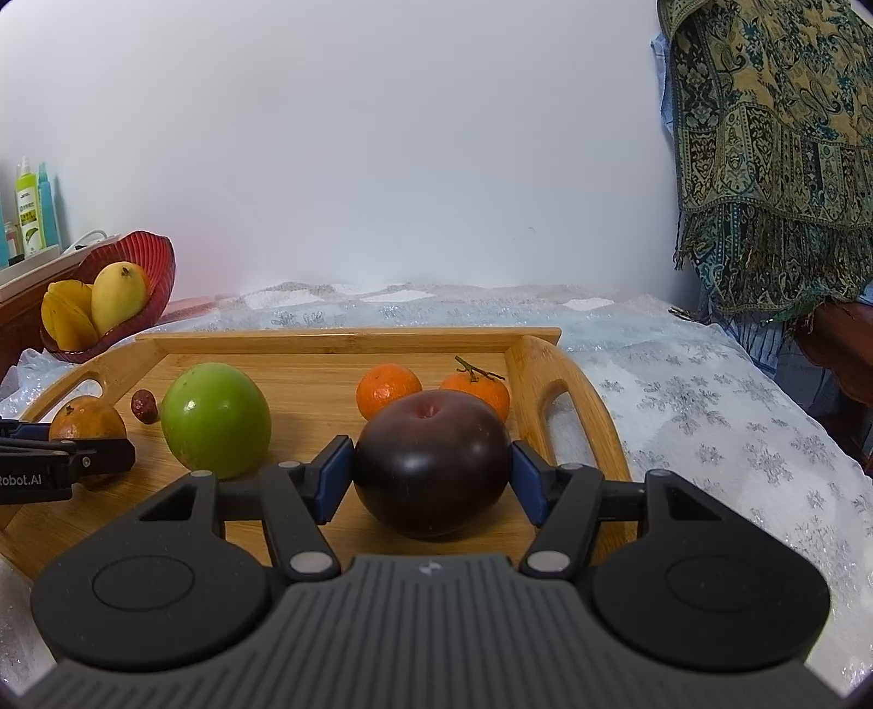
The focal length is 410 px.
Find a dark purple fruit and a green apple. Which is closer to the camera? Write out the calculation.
Dark purple fruit: pixel (431, 458), depth ≈ 11.8 cm
Green apple: pixel (213, 409), depth ≈ 16.4 cm
Compare the depths: 11.8 < 16.4
Answer: dark purple fruit
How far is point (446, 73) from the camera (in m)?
0.459
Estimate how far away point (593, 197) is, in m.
0.523
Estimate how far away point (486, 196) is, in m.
0.534
